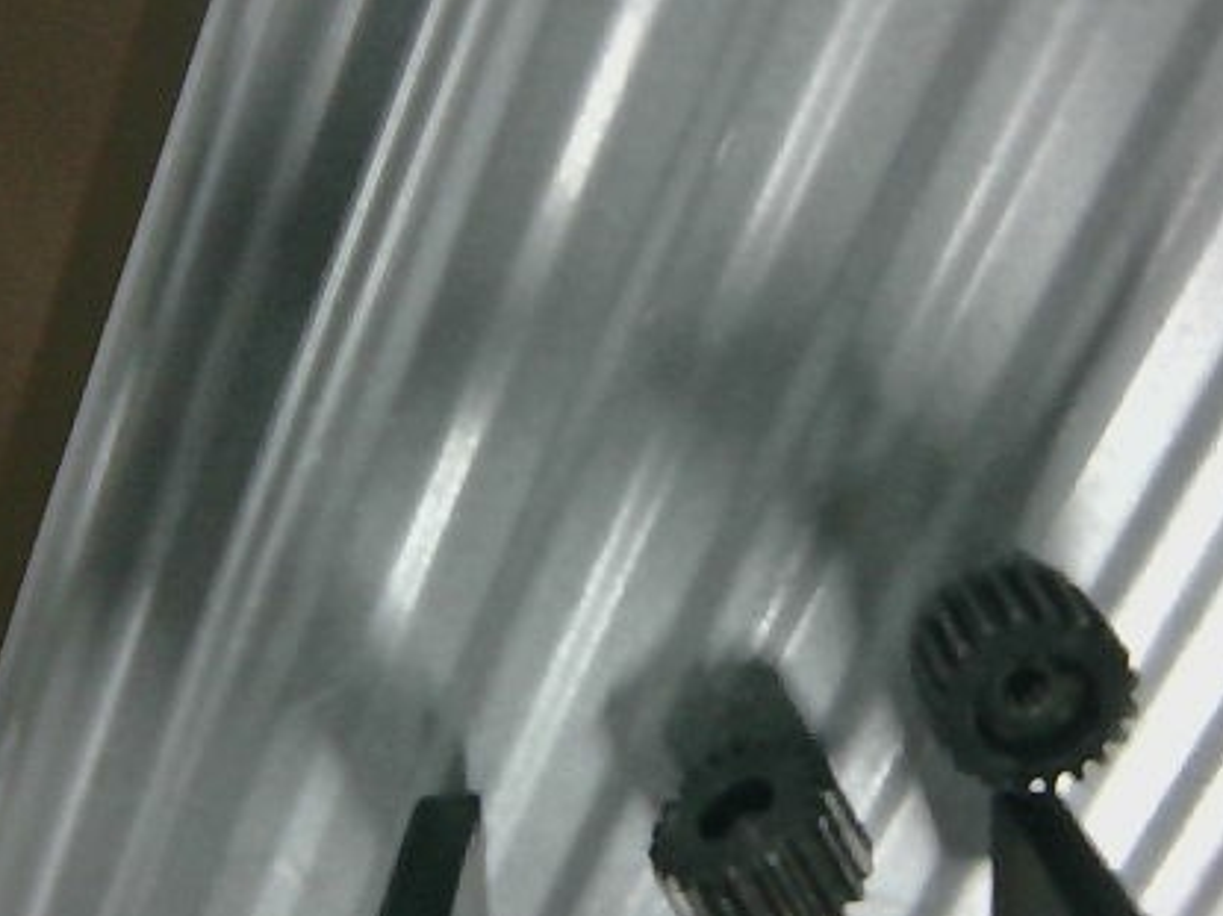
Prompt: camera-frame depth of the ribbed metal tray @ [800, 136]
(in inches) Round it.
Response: The camera sees the ribbed metal tray @ [800, 136] at a depth of 5 in.

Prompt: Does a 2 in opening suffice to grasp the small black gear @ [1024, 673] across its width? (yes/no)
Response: yes

